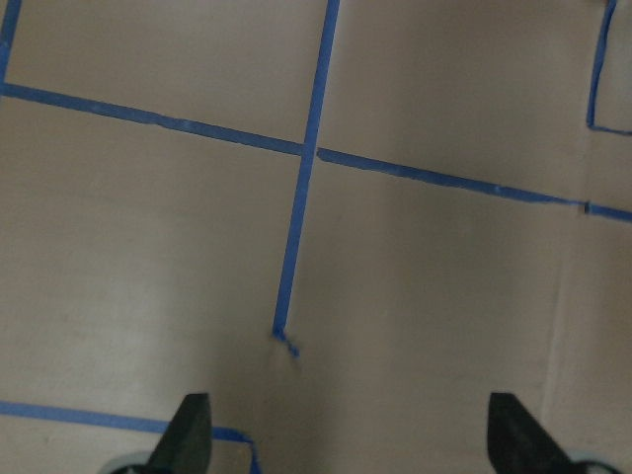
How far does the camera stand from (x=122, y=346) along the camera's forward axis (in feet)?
1.158

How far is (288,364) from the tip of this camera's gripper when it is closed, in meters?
0.217

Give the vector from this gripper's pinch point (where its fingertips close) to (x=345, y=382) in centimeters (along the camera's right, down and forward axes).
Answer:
(0.9, 6.1, 21.6)

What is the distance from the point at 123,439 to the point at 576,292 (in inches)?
15.65

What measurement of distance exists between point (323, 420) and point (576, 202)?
0.292 m

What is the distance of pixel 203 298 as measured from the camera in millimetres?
362

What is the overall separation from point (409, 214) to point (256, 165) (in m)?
0.134

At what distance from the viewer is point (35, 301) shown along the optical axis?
0.345m

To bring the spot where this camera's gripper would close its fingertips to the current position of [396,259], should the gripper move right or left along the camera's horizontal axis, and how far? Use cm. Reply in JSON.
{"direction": "right", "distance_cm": 5.3}

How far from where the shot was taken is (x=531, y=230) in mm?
403

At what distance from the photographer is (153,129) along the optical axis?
36.1cm

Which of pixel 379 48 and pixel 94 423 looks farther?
pixel 379 48

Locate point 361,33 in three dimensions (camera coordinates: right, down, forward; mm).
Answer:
(37, -174, 388)

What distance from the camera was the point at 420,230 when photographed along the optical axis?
0.389m

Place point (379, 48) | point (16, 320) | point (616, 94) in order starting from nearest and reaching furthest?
1. point (16, 320)
2. point (379, 48)
3. point (616, 94)

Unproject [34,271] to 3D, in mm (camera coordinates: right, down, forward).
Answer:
(-215, 24, 346)

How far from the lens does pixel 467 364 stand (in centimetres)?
39.1

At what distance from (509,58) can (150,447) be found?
0.442 meters

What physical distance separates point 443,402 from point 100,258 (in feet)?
0.992

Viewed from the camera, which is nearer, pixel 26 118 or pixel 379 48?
pixel 26 118

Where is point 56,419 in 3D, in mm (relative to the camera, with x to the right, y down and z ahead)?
(-198, 137, 345)

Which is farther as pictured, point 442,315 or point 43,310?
point 442,315

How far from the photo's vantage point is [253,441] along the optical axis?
0.365 meters

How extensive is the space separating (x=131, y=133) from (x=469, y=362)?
0.335 metres

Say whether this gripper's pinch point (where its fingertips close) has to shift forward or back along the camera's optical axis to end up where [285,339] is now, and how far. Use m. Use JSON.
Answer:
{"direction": "forward", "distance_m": 0.210}

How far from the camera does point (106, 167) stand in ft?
1.164

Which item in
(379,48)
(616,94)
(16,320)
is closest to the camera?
(16,320)
